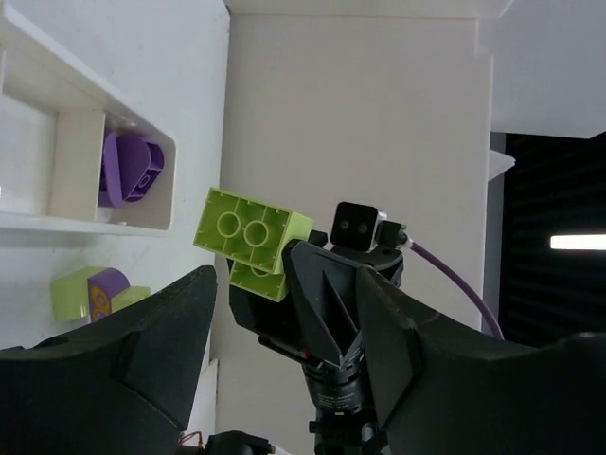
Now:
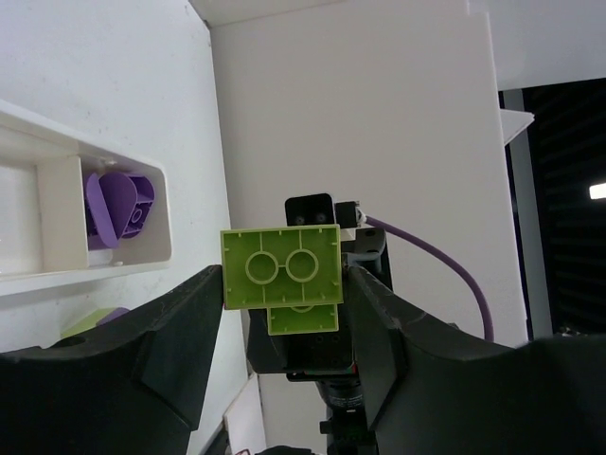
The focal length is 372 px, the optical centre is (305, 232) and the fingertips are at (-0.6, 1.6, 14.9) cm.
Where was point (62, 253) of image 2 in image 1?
[69, 202]
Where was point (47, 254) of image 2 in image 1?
[54, 200]
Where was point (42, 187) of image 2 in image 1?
[60, 134]
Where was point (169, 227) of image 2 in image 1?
[172, 198]
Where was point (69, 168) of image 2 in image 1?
[93, 121]
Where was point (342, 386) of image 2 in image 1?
[326, 382]
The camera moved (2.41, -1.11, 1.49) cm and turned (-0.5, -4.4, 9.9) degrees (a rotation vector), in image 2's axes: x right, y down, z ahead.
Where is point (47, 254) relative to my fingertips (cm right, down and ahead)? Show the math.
Same point in image 1: (54, 200)
Lens distortion: small
With the camera's turn undone = (54, 200) rotated by (0.5, 4.4, -9.9) degrees = (92, 238)
Shift in x = 92 - 47 = 45 px
Pixels from centre = 92 - 305 = -213 px
Depth = (focal length * move right - pixels from centre * move ahead) / shift = (372 * 2.41 - (-213) * 1.49) / 45 = (896.52 - (-317.37)) / 45 = 1213.89 / 45 = 27.0 cm
Right of the camera: about -19.0 cm
Down from the camera: about 1.6 cm
From the fingertips = (right, down, depth) - fingertips = (-19.0, 1.6, 27.0) - (-0.6, 1.6, 14.9) = (-18.4, 0.0, 12.1) cm
Between the fingers? no
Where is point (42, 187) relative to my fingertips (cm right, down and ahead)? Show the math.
Same point in image 1: (60, 134)
Lens distortion: small
With the camera's turn undone = (60, 134) rotated by (0.5, 4.4, -9.9) degrees = (86, 174)
Shift in x = 86 - 42 = 44 px
Pixels from centre = 86 - 305 = -219 px
Depth = (focal length * move right - pixels from centre * move ahead) / shift = (372 * 2.41 - (-219) * 1.49) / 44 = (896.52 - (-326.31)) / 44 = 1222.83 / 44 = 27.8 cm
Right of the camera: about -20.0 cm
Down from the camera: about -3.4 cm
From the fingertips = (right, down, depth) - fingertips = (-20.0, -3.4, 27.8) - (-0.6, 1.6, 14.9) = (-19.4, -5.0, 12.9) cm
Between the fingers? no
